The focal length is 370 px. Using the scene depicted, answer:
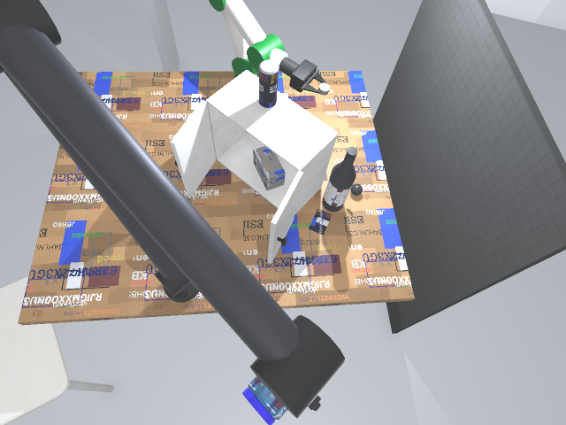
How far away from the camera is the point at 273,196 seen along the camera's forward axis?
130.2 centimetres

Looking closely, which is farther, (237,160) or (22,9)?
(237,160)

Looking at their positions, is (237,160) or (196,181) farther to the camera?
(237,160)

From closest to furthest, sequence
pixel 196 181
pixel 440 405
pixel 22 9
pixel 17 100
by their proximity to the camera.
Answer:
pixel 22 9, pixel 196 181, pixel 440 405, pixel 17 100

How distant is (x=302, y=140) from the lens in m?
1.05

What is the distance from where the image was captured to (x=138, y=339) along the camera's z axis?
1699 mm

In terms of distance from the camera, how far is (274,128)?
1065mm

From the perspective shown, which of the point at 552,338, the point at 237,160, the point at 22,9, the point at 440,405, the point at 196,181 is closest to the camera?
the point at 22,9

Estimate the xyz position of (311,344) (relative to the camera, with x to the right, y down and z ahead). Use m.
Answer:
(0.035, 0.160, 0.453)

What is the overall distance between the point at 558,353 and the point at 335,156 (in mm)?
1482

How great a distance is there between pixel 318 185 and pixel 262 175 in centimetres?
19.8

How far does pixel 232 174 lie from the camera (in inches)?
52.71

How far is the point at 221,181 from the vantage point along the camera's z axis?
52.14 inches

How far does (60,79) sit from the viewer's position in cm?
42.9

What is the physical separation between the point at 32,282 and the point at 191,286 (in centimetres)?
48.0

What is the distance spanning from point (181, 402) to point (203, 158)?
3.478 feet

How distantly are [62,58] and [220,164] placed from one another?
0.91 meters

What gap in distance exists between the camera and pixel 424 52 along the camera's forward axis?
1366mm

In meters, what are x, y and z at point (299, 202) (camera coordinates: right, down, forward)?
(0.053, -0.033, 1.220)

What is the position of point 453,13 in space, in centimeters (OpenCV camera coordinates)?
(53.1, -62.0, 116.9)

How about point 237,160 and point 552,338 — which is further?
point 552,338

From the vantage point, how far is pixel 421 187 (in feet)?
4.68

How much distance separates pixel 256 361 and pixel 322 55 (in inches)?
99.31
